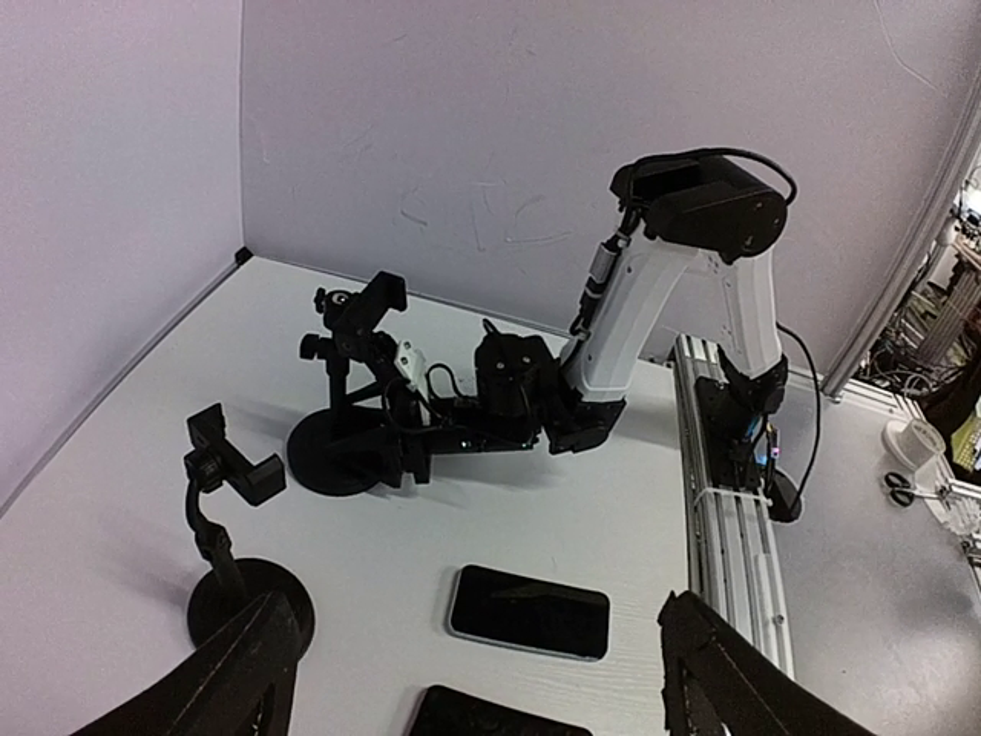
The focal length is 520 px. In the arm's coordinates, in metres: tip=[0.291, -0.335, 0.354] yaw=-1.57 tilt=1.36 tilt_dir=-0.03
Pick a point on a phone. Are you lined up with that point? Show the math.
Phone: at (529, 614)
Where the gripper would land, going straight down: below the picture
Error right in the picture: about 0.100 m
Error up in the picture: about 0.162 m
Picture right, in the arm's axes = (cos(yaw), sin(yaw)) = (cos(-1.57), sin(-1.57)) = (0.001, -1.000)
Picture up, in the arm's axes = (-sin(yaw), cos(yaw)) = (1.000, 0.001)
Move = error right * picture right + error up * picture up = 0.100 * (0.001, -1.000) + 0.162 * (1.000, 0.001) = (0.162, -0.100) m
Target = tip + move = (0.291, -0.335) + (0.162, -0.100) = (0.453, -0.435) m
Distance to move = sqrt(0.162^2 + (-0.100)^2) = 0.190 m
Lined up (within 0.02 m)? 0.190 >= 0.02, so no
